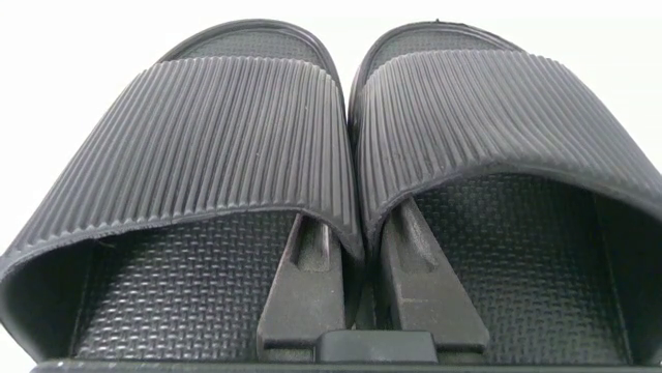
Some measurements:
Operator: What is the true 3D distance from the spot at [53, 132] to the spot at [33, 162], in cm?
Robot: 2.5 centimetres
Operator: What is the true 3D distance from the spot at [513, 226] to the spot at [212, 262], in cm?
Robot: 10.2 centimetres
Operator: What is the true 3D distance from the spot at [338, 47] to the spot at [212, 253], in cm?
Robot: 20.2 centimetres
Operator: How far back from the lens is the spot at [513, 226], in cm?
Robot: 11.9 centimetres
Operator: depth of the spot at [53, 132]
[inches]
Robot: 9.6 inches
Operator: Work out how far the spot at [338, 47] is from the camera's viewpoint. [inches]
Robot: 10.0 inches
